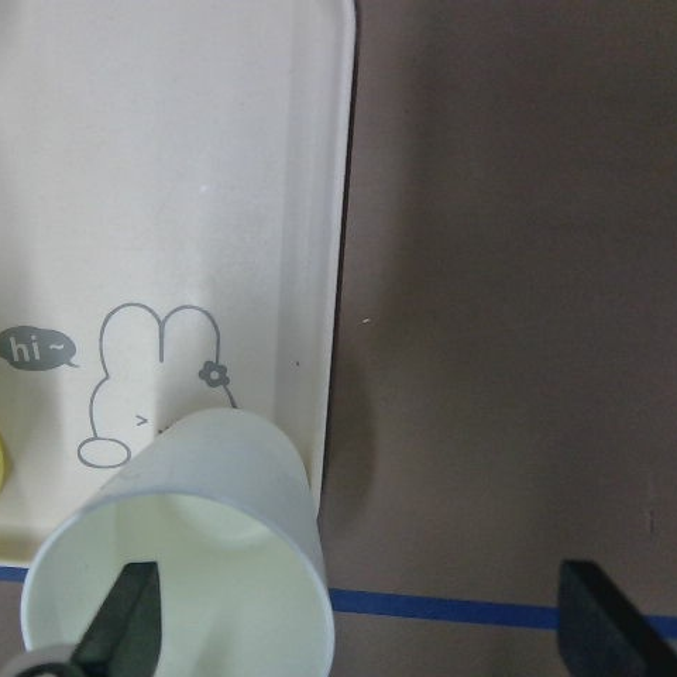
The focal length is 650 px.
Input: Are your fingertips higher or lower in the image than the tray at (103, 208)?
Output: lower
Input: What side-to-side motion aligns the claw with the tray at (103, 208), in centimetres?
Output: left by 8.3 cm
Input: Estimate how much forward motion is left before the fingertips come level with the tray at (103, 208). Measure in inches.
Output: 2.6 in
